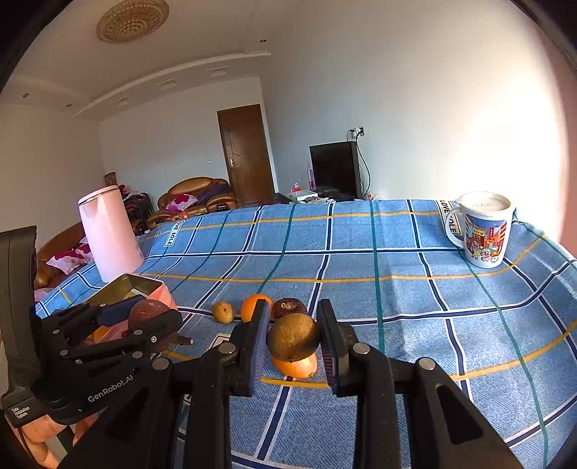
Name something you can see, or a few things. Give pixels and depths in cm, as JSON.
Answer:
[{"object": "orange", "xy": [296, 366], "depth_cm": 16.0}, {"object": "brownish-green fruit", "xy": [293, 337], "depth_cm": 9.9}]

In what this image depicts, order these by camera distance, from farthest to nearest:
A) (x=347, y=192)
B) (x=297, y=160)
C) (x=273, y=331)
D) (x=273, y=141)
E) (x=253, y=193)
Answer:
(x=253, y=193) > (x=273, y=141) > (x=297, y=160) > (x=347, y=192) > (x=273, y=331)

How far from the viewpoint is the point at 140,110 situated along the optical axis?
9.808 ft

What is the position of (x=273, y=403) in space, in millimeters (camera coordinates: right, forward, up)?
(-14, 147, -125)

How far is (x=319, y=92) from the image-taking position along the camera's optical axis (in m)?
1.862

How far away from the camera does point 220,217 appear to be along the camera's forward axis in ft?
1.614

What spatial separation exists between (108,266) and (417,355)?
592 mm

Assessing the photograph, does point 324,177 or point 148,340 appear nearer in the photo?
point 148,340

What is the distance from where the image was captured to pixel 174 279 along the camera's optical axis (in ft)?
1.191

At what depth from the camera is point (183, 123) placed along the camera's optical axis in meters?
3.421

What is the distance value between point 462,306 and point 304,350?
0.211 meters

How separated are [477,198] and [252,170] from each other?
175.50 inches

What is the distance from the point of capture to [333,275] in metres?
0.304

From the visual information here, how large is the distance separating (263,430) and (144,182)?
4677mm

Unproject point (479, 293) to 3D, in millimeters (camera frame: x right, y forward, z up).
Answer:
(236, 198, -57)

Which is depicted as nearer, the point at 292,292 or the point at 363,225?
the point at 292,292

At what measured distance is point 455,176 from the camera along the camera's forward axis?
0.889 m

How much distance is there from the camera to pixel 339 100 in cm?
160.7
